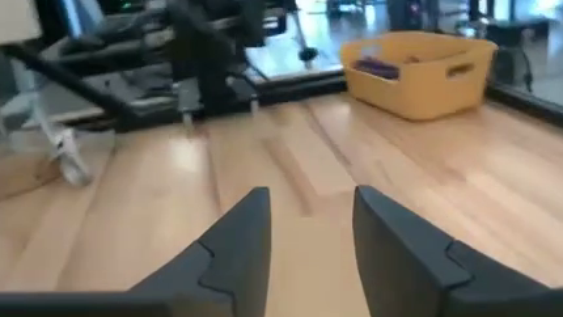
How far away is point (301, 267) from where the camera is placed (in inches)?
12.64

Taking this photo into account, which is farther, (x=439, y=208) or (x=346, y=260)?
(x=439, y=208)

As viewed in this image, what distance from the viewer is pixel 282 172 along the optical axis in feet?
1.528

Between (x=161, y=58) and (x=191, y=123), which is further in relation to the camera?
(x=191, y=123)

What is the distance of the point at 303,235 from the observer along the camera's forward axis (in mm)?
358

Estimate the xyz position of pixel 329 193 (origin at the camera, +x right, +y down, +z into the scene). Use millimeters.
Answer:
(46, 33, 413)

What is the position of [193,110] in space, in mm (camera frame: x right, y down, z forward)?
(-135, -73, 646)

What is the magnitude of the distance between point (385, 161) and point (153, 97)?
1.652 ft

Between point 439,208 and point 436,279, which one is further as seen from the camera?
point 439,208

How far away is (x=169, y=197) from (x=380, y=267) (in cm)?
38.5

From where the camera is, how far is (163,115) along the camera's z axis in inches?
25.96

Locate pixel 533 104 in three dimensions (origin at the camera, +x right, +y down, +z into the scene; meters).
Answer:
(0.305, -0.066, 0.516)

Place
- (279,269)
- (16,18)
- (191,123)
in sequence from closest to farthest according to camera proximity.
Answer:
(279,269)
(16,18)
(191,123)

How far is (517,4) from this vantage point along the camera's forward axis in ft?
13.706

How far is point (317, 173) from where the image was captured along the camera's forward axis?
453mm

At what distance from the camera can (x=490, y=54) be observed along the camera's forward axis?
0.529 meters

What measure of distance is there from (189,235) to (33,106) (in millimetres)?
305

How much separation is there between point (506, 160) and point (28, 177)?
530mm

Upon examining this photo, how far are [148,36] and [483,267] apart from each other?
45.3 cm

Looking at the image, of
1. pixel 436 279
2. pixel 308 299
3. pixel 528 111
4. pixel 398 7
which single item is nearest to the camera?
pixel 436 279

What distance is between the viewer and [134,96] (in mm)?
839

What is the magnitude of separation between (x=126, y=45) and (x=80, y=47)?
113mm

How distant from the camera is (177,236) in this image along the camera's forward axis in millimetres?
379
